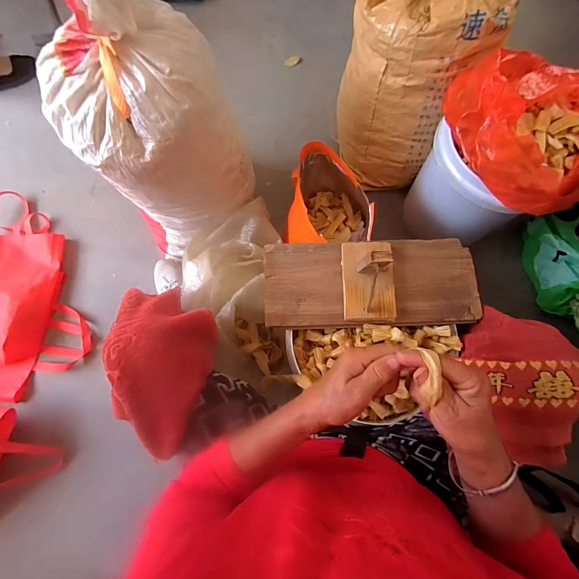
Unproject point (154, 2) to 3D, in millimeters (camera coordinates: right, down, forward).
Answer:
(-216, -458, 496)

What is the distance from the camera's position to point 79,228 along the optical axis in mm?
974

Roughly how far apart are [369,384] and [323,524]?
12.9cm

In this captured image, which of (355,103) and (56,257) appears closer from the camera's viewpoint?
(355,103)

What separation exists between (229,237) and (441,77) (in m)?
0.589

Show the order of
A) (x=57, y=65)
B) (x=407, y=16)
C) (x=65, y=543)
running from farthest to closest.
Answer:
1. (x=65, y=543)
2. (x=407, y=16)
3. (x=57, y=65)

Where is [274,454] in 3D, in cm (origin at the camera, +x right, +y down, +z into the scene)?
(-1.7, 18.7, 35.1)

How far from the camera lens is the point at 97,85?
495 mm

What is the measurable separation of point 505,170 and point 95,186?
111.6 cm

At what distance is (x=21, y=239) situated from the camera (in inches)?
36.90

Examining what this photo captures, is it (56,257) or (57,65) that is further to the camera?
(56,257)

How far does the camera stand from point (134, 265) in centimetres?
95.5

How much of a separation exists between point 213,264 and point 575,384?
2.114 ft

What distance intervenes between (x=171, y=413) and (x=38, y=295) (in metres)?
0.698

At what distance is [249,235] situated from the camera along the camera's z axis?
78.6 cm

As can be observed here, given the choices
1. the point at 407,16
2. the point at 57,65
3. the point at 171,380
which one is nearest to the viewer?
the point at 171,380

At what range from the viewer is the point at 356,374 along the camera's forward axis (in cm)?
32.0

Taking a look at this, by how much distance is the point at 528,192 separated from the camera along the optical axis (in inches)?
23.55

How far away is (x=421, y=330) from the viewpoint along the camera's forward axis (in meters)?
0.569

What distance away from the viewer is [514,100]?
555mm

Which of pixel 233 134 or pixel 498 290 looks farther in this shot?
pixel 498 290

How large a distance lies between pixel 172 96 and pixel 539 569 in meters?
0.775

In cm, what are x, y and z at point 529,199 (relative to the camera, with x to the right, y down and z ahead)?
(46.3, -17.3, 59.9)
